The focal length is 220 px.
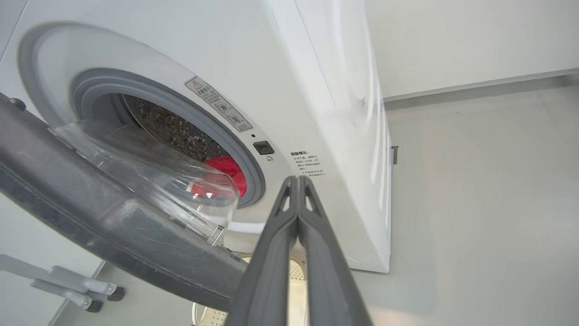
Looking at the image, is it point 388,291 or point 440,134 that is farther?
point 440,134

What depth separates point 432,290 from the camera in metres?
0.477

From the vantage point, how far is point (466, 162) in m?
0.621

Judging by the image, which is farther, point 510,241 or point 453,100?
point 453,100

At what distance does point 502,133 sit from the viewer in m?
0.621

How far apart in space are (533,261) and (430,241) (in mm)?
189

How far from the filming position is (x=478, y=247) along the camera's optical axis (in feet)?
1.595

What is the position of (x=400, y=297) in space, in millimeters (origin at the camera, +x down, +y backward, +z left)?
(264, -498, -252)

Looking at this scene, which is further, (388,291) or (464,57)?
(464,57)

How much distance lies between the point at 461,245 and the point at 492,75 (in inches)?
20.96

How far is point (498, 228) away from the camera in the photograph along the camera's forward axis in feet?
1.607

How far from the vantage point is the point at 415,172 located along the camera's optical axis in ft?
2.228

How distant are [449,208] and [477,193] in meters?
0.080

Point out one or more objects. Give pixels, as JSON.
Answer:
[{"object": "small dark latch socket", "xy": [263, 147]}]

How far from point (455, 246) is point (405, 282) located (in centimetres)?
14.5

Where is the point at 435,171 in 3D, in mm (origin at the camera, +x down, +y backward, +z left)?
(-26, -649, -432)

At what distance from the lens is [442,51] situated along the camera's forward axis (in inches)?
25.46

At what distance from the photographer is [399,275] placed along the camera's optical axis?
1.723ft
